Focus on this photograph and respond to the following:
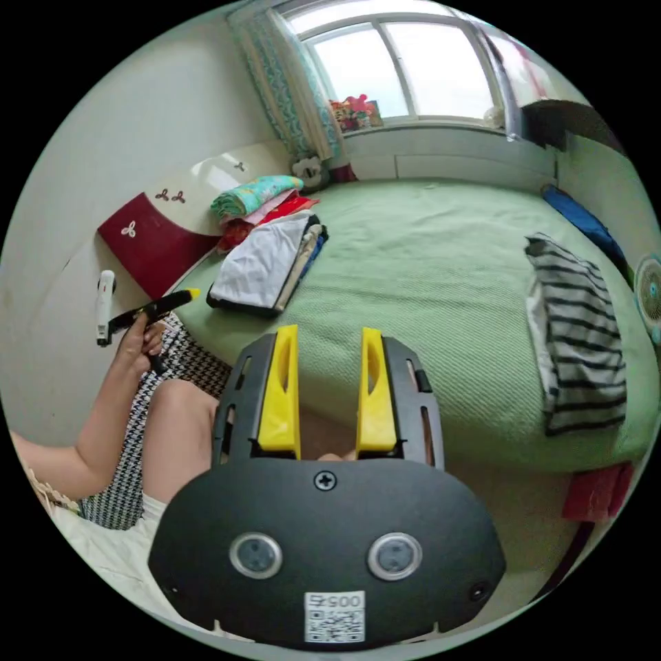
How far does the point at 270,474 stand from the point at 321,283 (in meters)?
0.497

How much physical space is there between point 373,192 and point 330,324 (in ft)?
3.656

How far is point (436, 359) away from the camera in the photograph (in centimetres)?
28.9

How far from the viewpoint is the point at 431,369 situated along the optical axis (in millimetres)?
283

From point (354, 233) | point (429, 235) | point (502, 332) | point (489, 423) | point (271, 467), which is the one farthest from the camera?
point (354, 233)

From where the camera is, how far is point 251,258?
0.568m

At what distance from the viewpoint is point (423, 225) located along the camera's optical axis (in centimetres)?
57.7

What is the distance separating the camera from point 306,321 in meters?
0.447

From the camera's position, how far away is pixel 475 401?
22.4 centimetres

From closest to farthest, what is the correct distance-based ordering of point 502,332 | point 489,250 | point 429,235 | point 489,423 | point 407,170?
point 489,423 → point 502,332 → point 489,250 → point 429,235 → point 407,170

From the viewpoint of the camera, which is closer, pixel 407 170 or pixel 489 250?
pixel 489 250

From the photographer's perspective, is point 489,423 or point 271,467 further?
point 489,423

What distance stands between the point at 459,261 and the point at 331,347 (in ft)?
1.282

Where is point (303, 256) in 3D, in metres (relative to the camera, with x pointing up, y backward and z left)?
(0.231, -0.546, 0.074)

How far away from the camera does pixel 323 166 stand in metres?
1.341

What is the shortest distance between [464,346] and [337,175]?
1865 mm

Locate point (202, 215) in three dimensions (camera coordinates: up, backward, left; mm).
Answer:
(730, -906, 783)

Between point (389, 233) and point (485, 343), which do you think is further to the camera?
point (389, 233)

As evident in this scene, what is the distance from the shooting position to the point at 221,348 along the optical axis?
0.543m

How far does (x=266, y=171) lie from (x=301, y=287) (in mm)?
1434

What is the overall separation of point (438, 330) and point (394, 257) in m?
0.273

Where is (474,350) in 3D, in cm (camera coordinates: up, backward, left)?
(-2.6, -26.8, -24.2)

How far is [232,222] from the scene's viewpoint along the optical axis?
97.9cm
